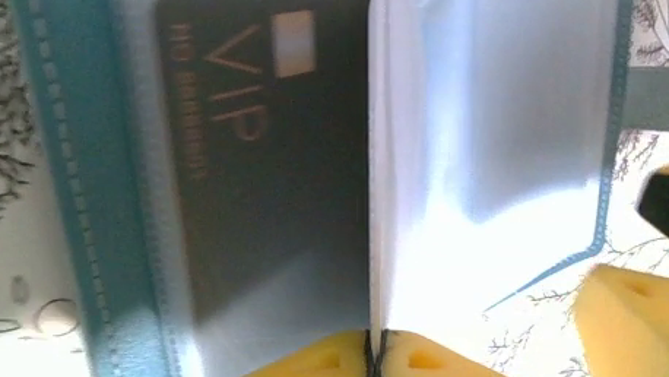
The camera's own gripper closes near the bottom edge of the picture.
Up/down to aim the fingers at the dark card marked VIP at pixel (253, 165) (camera frame): up
estimated depth of the dark card marked VIP at pixel (253, 165): 104 mm
left or right from the fingertips to the dark card marked VIP at pixel (253, 165): left
